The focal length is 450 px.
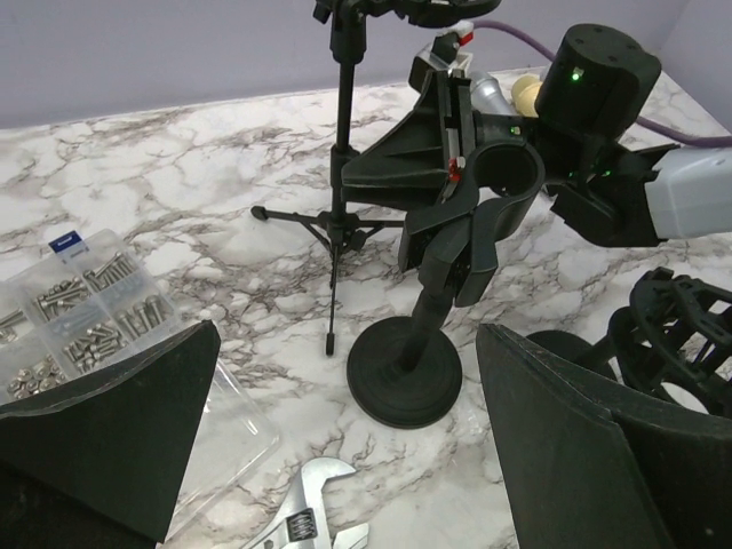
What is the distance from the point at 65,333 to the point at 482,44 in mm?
674

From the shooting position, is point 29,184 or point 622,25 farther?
point 622,25

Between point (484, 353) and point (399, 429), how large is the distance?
28.3 centimetres

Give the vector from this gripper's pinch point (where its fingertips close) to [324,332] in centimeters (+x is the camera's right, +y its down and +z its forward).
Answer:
(-3.8, 3.3, 29.6)

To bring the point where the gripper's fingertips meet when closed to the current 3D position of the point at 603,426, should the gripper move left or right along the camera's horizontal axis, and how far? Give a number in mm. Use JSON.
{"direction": "right", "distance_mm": 43}

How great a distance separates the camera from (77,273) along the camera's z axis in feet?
1.404

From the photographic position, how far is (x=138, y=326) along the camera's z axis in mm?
418

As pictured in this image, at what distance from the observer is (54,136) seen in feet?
1.828

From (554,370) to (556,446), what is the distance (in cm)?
1.8

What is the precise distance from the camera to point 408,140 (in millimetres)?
354

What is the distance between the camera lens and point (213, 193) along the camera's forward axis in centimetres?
52.9

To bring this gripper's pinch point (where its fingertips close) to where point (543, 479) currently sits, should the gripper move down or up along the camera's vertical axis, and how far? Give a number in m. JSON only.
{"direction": "down", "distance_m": 0.024}

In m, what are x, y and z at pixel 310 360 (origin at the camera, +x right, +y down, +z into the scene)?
(-0.056, 0.077, 0.428)

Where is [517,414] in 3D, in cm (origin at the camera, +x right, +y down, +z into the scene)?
(3.7, 3.3, 11.0)

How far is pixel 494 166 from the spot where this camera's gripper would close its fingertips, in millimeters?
167

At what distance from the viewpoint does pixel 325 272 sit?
1.588 feet

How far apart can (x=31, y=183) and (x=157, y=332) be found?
0.282m

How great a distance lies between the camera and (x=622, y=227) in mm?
354

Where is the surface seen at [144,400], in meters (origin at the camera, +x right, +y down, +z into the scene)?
(-0.052, 0.028, 0.103)

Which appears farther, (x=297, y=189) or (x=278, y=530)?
(x=297, y=189)

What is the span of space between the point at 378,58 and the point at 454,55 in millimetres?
300

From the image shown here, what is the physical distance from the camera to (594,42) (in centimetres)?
30.8

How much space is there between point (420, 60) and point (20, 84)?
0.484 m

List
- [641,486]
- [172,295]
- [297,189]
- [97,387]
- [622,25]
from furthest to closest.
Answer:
[622,25] > [297,189] > [172,295] > [97,387] > [641,486]

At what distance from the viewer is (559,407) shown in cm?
8.6

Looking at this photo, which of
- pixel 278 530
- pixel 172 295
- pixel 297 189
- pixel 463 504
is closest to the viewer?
pixel 278 530

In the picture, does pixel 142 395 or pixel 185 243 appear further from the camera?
pixel 185 243
